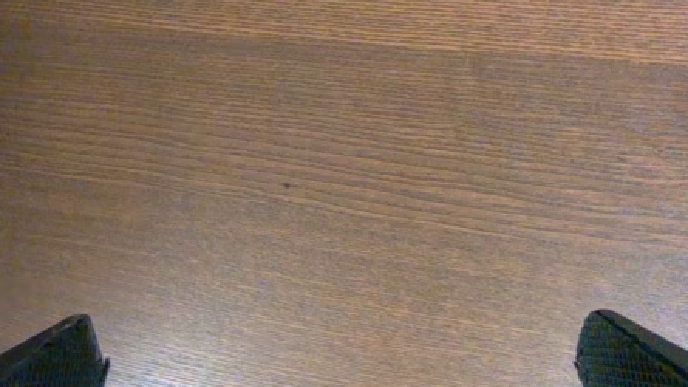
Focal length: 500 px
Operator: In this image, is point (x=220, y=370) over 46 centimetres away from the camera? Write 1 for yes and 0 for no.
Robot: 0
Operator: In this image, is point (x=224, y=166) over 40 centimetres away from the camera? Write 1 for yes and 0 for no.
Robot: 0
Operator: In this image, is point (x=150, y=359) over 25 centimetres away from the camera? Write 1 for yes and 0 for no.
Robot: 1
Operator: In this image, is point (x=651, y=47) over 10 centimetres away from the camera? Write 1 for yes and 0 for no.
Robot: 1
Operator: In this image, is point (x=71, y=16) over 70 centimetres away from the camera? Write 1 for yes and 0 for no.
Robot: 0
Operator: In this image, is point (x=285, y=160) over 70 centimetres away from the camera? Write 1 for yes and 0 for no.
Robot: 0
